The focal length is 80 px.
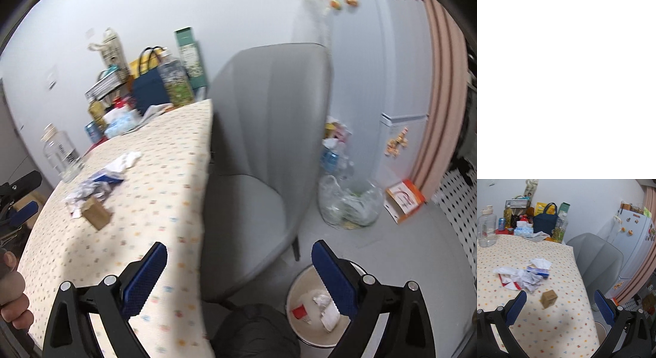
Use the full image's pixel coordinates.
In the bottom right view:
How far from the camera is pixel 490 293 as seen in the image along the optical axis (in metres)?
0.159

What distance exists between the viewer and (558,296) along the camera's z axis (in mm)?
253

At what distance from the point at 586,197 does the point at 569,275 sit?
3.233 ft

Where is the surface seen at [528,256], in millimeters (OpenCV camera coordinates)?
(-173, -56, 357)

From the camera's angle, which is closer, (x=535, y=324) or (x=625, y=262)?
(x=535, y=324)

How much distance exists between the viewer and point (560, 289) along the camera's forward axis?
280 mm

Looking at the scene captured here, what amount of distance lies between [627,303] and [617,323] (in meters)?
2.059

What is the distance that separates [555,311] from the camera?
208mm

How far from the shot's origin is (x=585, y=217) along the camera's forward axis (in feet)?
2.980

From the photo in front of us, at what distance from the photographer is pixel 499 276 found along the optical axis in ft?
0.636

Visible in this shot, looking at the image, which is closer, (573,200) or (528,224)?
(528,224)

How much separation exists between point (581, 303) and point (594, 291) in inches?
12.80

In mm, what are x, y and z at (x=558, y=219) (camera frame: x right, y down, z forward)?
(-50, -343, 523)

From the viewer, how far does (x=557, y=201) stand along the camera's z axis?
0.725m

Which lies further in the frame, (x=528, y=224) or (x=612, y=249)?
(x=612, y=249)

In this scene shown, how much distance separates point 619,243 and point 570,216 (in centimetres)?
70.5

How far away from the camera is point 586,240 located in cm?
63.9
